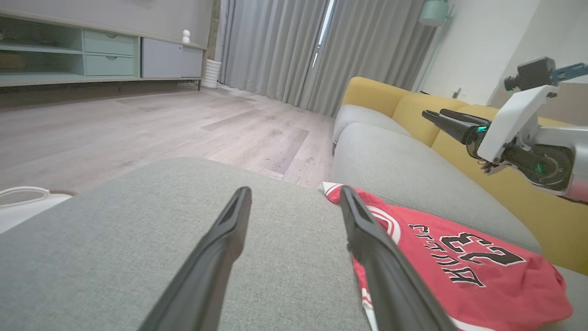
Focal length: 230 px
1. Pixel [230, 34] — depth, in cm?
331.8 centimeters or so.
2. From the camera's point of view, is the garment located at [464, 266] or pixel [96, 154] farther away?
My answer is pixel [96, 154].
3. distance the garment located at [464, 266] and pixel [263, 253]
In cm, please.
It's about 27.7 centimeters.
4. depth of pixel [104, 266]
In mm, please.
Approximately 202 millimeters.
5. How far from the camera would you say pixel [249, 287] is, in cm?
21.7 centimeters or so.
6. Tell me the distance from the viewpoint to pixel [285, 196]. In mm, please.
395 millimeters, roughly.
